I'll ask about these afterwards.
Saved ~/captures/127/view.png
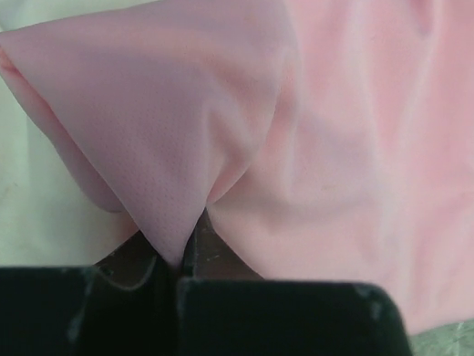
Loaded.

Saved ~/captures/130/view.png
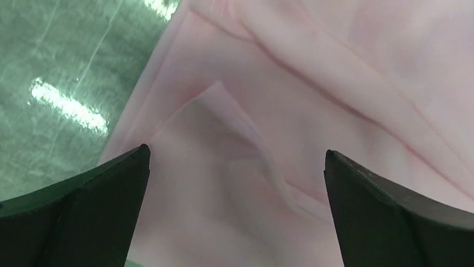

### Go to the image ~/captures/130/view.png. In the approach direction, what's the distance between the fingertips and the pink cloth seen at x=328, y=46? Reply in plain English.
Something like 2.2 inches.

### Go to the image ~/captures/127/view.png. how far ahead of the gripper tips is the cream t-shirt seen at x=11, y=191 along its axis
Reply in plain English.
The cream t-shirt seen at x=11, y=191 is 0.9 inches ahead.

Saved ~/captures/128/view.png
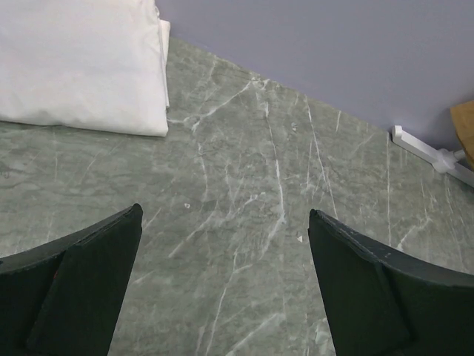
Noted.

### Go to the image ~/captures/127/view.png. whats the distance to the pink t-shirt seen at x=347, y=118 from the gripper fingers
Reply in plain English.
I'd put it at 4.1 inches.

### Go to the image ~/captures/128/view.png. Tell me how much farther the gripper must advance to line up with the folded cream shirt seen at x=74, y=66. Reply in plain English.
The folded cream shirt seen at x=74, y=66 is 8.9 inches ahead.

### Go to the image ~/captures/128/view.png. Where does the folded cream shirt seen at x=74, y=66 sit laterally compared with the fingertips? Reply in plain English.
It comes to 7.2 inches left.

